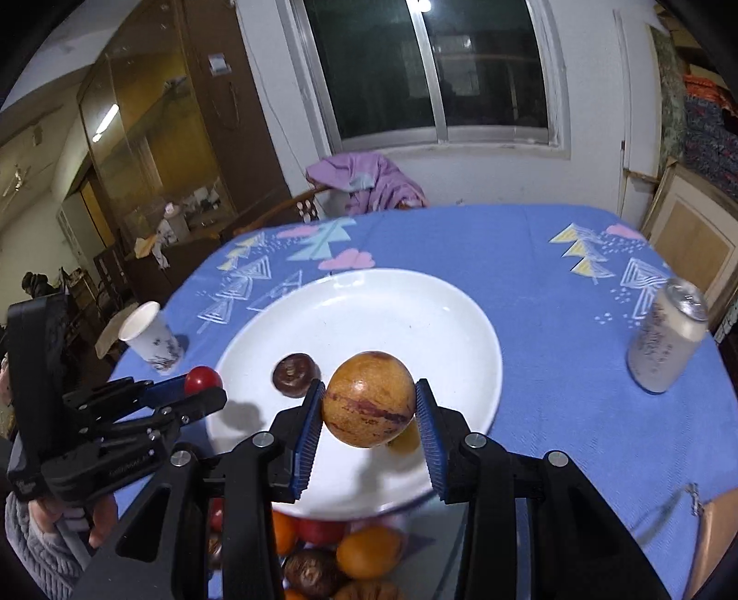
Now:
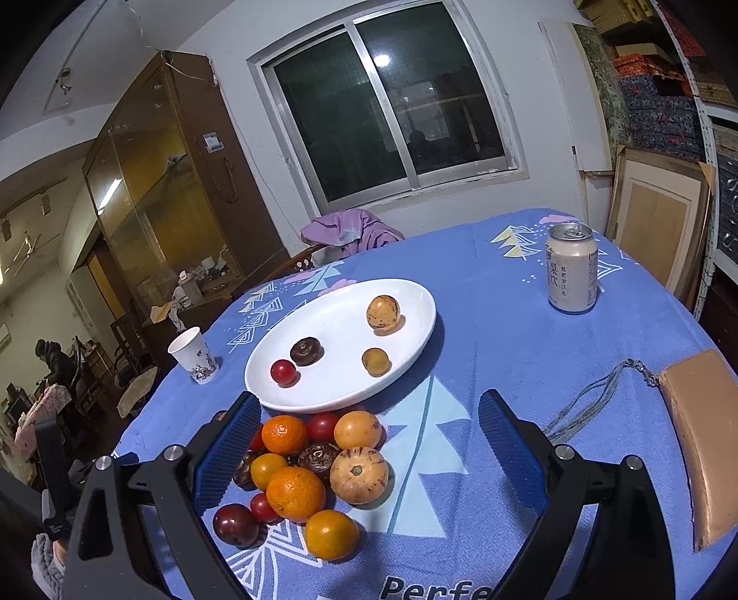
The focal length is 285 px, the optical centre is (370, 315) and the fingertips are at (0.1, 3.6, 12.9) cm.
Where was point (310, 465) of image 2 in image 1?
[301, 585]
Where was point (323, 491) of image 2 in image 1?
out of view
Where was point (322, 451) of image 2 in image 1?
[317, 568]
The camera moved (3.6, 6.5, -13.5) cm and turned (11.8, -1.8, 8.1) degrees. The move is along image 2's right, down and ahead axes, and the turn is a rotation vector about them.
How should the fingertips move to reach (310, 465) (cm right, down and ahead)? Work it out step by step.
Same point in image 1: (301, 585)
Lens distortion: too large to triangulate
Estimated depth ≈ 21.0 cm
Right of the camera ≈ -5.1 cm
Down from the camera ≈ 12.5 cm
Offset = (right, down, depth) - fingertips = (-5.1, 12.5, 21.0) - (0.1, 3.6, 12.9) = (-5.2, 8.9, 8.1) cm
Would closing now pinch that exact spot? no
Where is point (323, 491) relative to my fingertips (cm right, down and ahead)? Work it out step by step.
Same point in image 1: out of view, so can't triangulate
Estimated depth ≈ 18.5 cm
Right of the camera ≈ -3.6 cm
Down from the camera ≈ 13.4 cm
Offset = (right, down, depth) - fingertips = (-3.6, 13.4, 18.5) - (0.1, 3.6, 12.9) = (-3.7, 9.8, 5.6) cm
Would closing now pinch that exact spot? no
